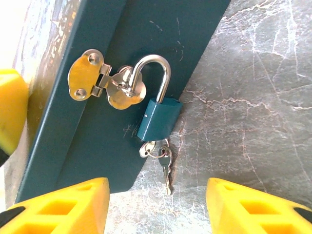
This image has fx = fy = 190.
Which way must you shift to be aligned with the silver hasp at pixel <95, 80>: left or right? Should be left.
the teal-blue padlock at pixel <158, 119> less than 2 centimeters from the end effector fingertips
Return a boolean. False
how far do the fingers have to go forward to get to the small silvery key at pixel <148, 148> It's 3.5 centimeters.
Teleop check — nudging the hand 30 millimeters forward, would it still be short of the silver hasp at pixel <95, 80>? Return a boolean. False
